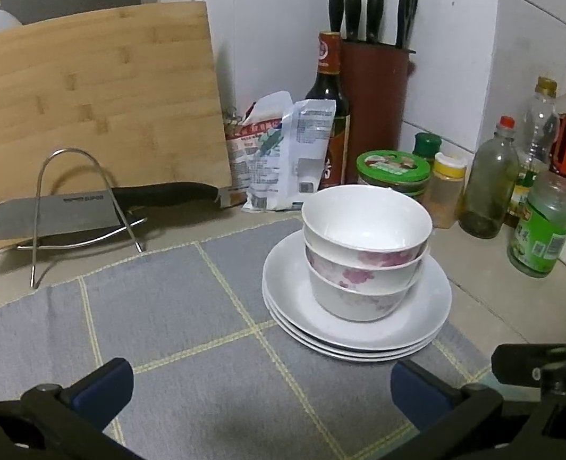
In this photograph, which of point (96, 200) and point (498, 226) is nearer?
point (96, 200)

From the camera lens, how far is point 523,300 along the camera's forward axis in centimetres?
41.6

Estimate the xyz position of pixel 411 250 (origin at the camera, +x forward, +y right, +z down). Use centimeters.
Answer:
(30.8, 10.4, 1.5)

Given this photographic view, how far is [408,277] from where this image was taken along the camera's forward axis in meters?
0.33

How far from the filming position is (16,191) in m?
0.35

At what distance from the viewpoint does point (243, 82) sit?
54.9 centimetres

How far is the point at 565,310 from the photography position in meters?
0.40

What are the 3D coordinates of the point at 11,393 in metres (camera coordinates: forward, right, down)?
(0.258, -0.232, 0.135)

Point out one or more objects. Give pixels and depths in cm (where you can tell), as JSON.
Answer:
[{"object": "pale bench", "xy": [473, 283], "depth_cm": 43.6}, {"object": "green-labelled jar", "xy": [542, 230], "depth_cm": 42.1}, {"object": "wire stand", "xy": [40, 218]}, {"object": "brown knife block", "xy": [376, 97], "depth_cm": 55.0}, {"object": "grey checked cloth", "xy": [160, 331], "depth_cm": 34.3}, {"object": "dark sauce bottle", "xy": [341, 127], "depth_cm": 53.1}]

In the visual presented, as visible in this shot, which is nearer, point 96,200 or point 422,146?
point 96,200

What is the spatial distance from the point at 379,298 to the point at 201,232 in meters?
0.25

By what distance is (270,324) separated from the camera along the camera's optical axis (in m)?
0.36

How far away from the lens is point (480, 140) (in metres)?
0.52

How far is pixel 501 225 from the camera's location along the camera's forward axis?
20.97 inches

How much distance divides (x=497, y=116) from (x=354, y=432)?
48.1 centimetres

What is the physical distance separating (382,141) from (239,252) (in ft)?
0.97

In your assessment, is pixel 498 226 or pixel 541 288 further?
pixel 498 226

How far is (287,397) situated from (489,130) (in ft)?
1.53
